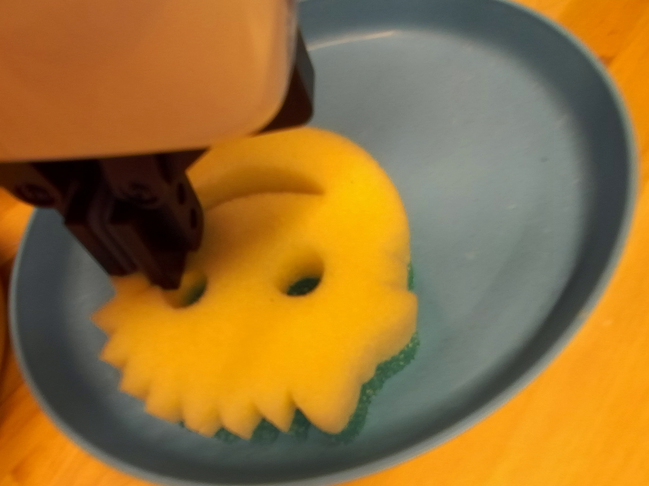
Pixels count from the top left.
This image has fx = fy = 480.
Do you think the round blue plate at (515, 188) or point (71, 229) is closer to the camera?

point (71, 229)

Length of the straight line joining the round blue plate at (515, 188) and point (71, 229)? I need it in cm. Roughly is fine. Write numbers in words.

fifteen centimetres

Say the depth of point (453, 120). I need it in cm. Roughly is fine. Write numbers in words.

twenty-one centimetres

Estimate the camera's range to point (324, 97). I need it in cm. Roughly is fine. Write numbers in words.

twenty-five centimetres

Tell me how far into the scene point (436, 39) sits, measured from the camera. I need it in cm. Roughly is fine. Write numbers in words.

twenty-four centimetres

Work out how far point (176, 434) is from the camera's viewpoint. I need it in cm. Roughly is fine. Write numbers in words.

sixteen centimetres

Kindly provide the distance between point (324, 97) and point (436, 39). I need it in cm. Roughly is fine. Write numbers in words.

six centimetres

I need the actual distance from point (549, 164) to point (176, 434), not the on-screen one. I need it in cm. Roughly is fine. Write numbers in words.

seventeen centimetres

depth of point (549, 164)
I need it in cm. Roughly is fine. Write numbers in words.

eighteen centimetres

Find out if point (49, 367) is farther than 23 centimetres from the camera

no

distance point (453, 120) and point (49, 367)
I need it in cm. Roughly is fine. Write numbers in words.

nineteen centimetres

